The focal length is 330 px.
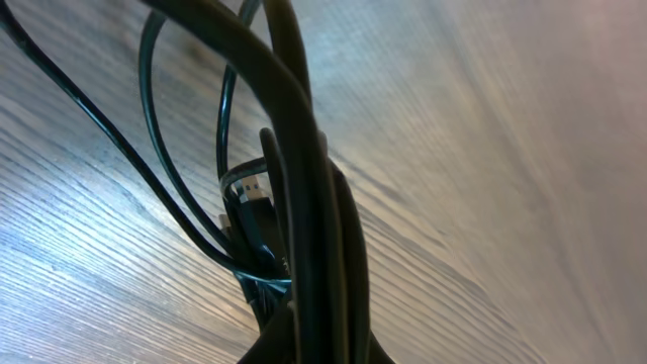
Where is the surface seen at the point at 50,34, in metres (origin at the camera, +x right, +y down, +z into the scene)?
(-0.135, -0.073, 0.160)

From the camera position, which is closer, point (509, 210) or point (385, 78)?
point (385, 78)

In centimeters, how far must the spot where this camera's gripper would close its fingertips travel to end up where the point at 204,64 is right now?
14.9

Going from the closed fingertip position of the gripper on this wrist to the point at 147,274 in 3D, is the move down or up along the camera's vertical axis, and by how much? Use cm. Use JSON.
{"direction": "down", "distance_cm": 3.2}

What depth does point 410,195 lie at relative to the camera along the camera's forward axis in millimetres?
261

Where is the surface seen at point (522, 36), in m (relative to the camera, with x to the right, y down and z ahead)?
(0.136, -0.100, 0.224)

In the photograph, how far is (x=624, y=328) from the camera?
1.505 feet

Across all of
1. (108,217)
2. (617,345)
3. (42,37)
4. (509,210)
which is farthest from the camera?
(617,345)

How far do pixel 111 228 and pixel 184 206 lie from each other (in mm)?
48

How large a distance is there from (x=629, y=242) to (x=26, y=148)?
0.55 m

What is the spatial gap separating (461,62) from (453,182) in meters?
0.09

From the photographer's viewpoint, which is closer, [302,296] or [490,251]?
[302,296]

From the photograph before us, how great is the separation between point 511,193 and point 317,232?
10.89 inches

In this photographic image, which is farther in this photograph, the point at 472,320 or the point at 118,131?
the point at 472,320

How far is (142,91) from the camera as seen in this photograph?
179 millimetres

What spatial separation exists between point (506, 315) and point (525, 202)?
155 mm

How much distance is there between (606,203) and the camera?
32.7 cm

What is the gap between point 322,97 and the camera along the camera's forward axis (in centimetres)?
20.8

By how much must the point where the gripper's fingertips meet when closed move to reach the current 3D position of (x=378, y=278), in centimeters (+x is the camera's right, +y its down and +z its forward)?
(4.9, 5.2, 19.8)

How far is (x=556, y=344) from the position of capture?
43.2 centimetres

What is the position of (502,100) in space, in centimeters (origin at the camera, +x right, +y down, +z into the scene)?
(13.2, -6.1, 24.3)

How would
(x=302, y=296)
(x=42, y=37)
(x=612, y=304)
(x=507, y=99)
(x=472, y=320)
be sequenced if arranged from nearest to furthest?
(x=302, y=296)
(x=42, y=37)
(x=507, y=99)
(x=472, y=320)
(x=612, y=304)

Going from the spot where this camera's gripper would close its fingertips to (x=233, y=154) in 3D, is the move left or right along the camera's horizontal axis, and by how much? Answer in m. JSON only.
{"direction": "left", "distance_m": 0.058}

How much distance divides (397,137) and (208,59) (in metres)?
0.13

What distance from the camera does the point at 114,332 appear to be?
0.25 metres

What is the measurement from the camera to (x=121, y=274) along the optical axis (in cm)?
22.9

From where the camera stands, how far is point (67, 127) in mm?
180
